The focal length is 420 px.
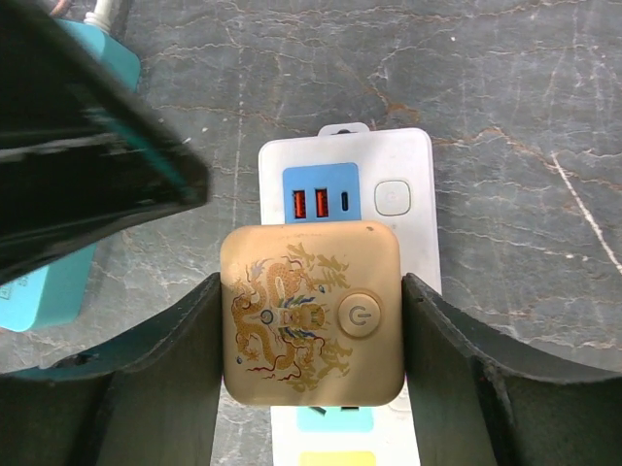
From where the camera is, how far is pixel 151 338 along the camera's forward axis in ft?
0.291

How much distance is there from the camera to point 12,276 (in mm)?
87

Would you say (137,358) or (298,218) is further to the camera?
(298,218)

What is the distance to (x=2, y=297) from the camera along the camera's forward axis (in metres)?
0.212

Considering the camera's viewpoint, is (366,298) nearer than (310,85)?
Yes

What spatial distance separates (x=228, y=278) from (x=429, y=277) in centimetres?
9.0

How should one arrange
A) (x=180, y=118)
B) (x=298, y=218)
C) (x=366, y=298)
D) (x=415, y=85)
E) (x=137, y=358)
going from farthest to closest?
(x=180, y=118) > (x=415, y=85) > (x=298, y=218) > (x=366, y=298) > (x=137, y=358)

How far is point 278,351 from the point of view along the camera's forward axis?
12.5 cm

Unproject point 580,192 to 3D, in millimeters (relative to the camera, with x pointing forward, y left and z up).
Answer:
(197, -129, 19)

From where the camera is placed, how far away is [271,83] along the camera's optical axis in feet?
0.739

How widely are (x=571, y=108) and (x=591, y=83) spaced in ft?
0.049

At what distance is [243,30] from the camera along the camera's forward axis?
0.229 meters

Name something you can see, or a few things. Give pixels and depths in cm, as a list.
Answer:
- tan plug [311,312]: 12.5 cm

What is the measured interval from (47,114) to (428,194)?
14.1 centimetres

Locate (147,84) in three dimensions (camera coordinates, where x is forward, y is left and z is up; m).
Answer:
(0.238, 0.092, 0.083)

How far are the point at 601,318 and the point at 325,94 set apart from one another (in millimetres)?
174

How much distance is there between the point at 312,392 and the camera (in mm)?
123

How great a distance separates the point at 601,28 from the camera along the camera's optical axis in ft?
0.652
